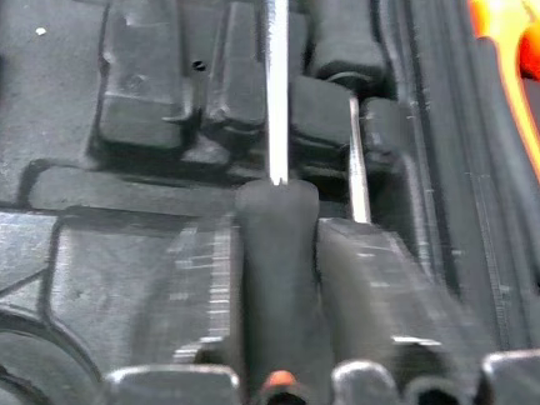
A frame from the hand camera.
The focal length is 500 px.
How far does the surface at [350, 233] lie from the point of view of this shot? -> About 10.1 cm.
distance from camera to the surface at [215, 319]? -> About 6.6 cm.
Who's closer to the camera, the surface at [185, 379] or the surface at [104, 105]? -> The surface at [185, 379].
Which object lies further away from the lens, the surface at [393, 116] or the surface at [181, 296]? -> The surface at [393, 116].
